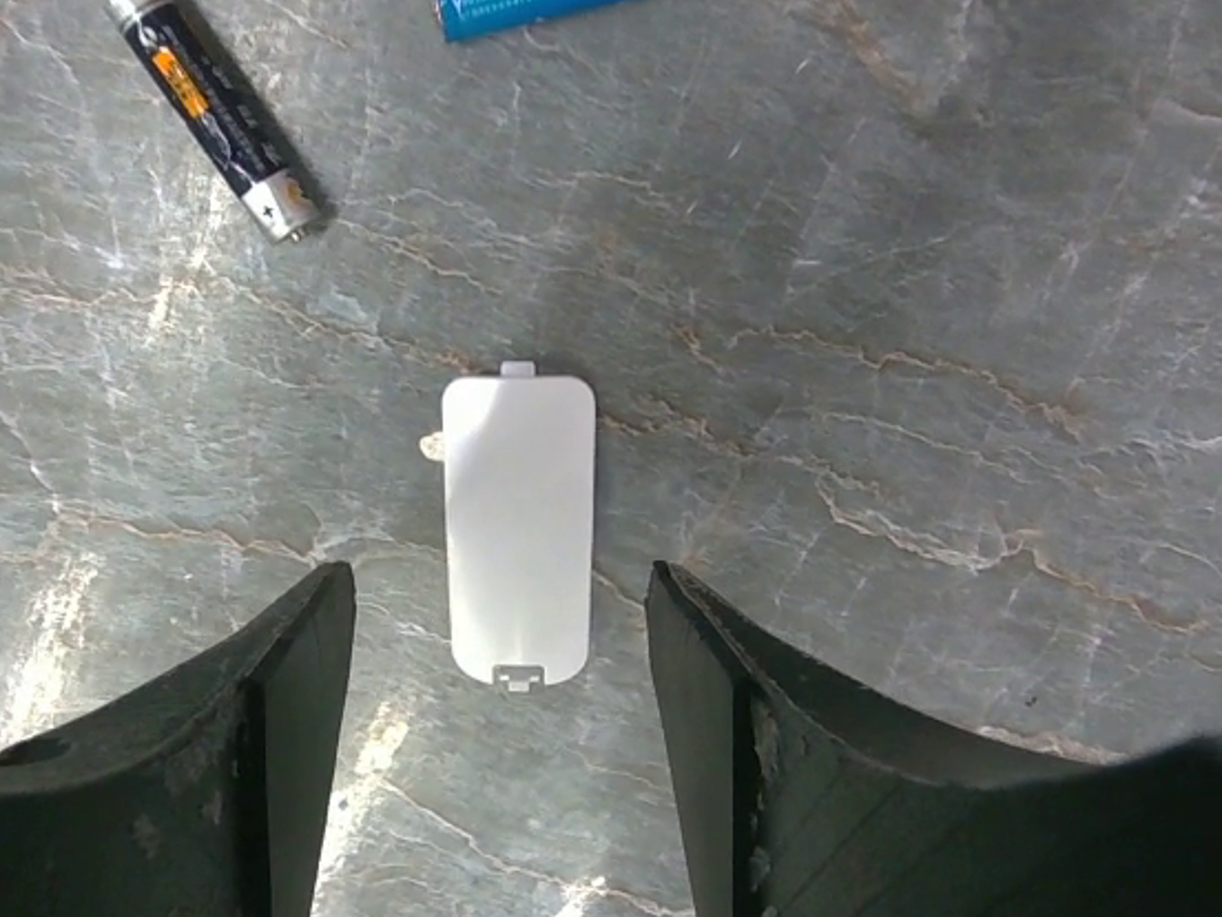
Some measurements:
| spatial distance the dark battery located at 195,83 to the small white battery cover located at 521,428 | 7.6 centimeters. |
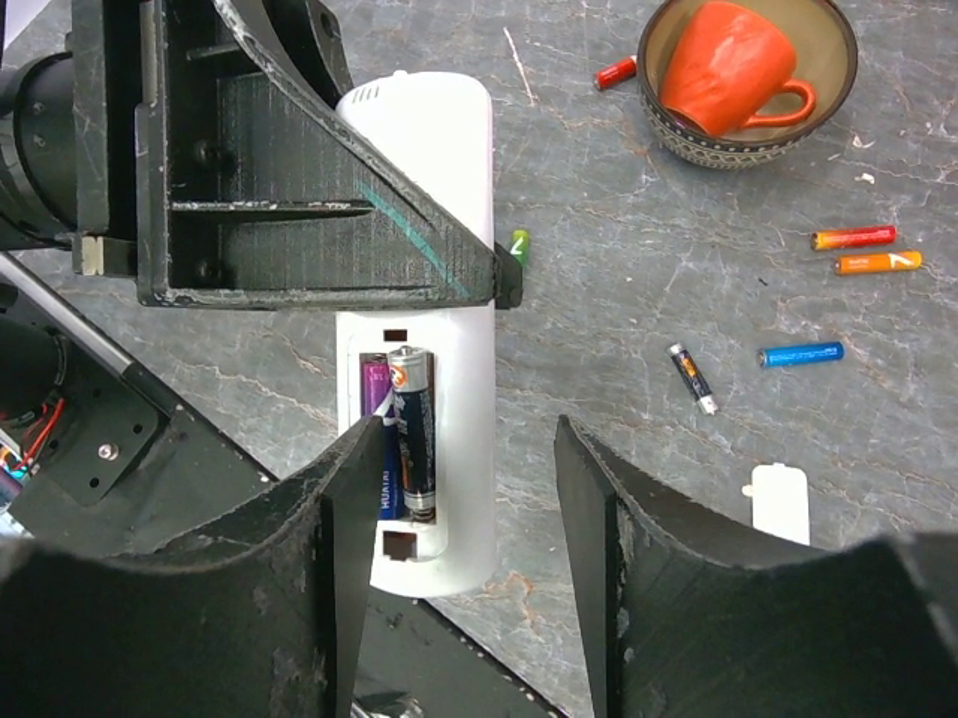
| spatial distance the dark battery located at 407,362 to the bowl located at 819,33 | 32.3 centimeters. |
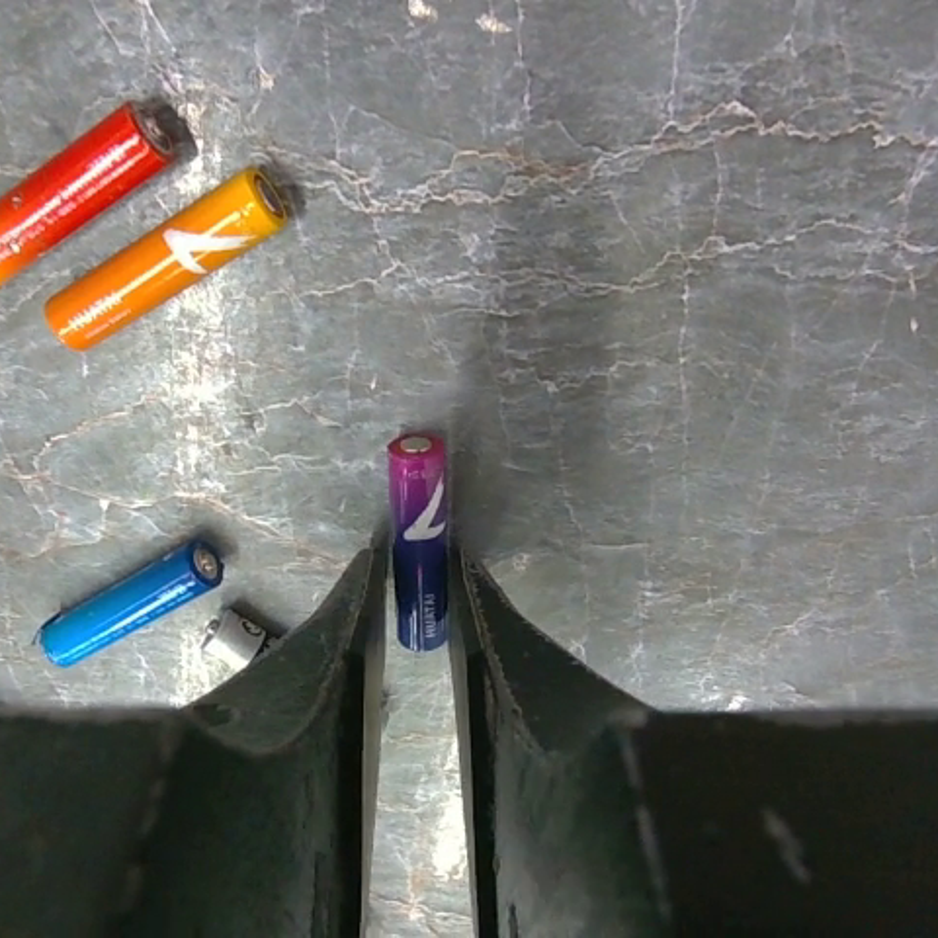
| spatial distance the orange battery located at 239,213 to the blue battery located at 182,575 | 6.9 centimeters. |
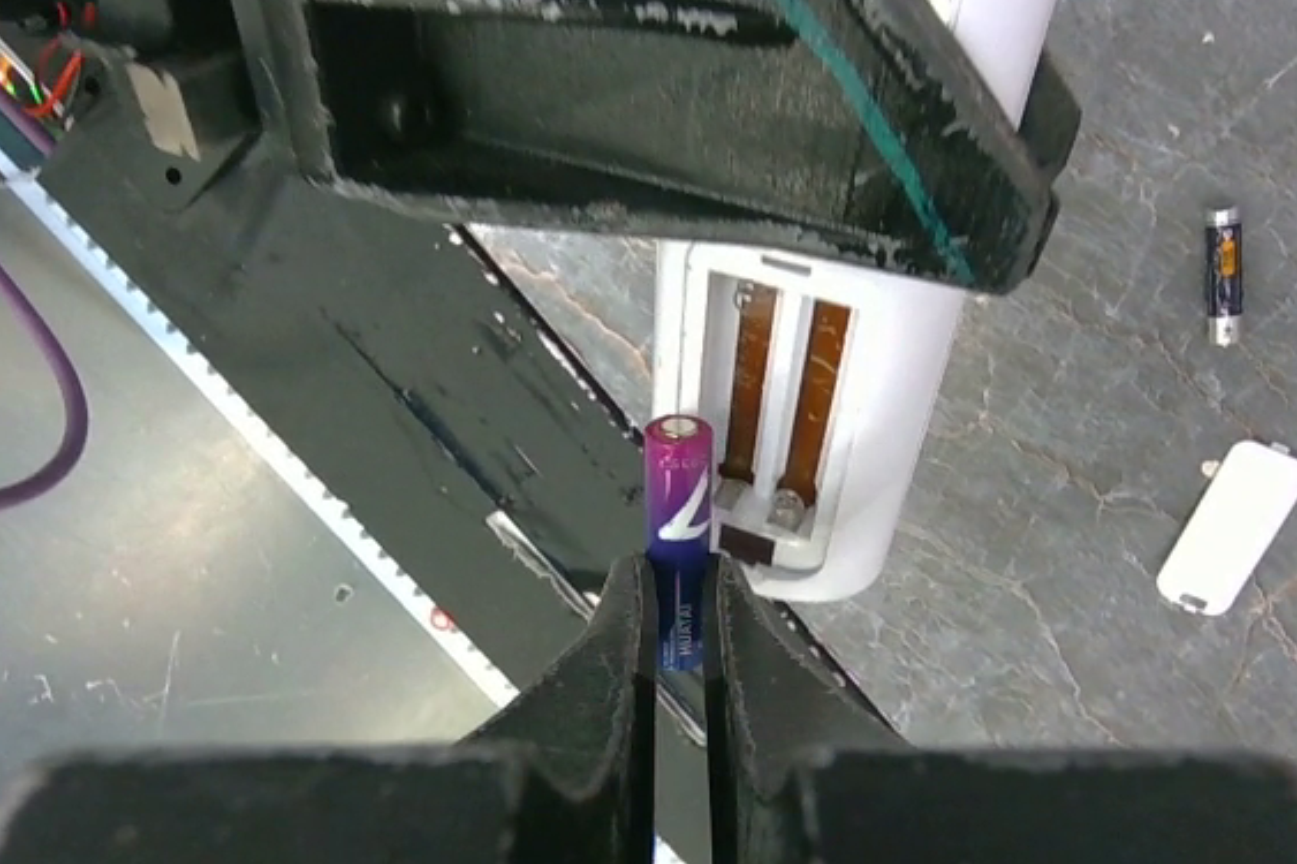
| spatial distance the small white battery cover located at 1258,484 to the dark battery located at 1222,222 | 9.1 centimeters. |
